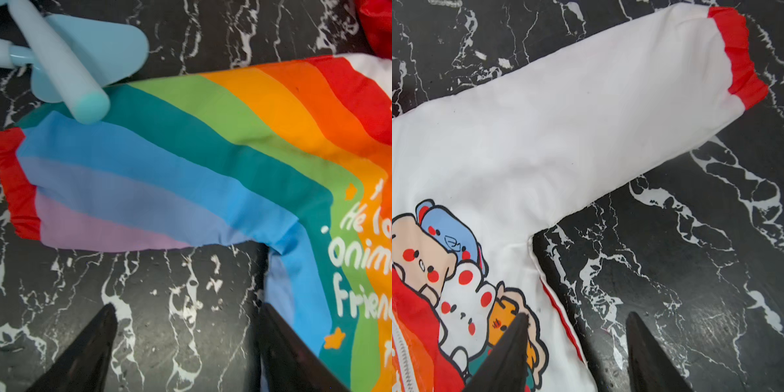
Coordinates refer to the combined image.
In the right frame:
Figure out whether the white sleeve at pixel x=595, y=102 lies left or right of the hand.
Right.
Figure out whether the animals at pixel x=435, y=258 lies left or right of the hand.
Left.
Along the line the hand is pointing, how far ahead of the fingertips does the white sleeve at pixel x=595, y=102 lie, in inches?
About 6.0 inches.
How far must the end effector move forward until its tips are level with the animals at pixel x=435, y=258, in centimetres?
About 10.5 centimetres.
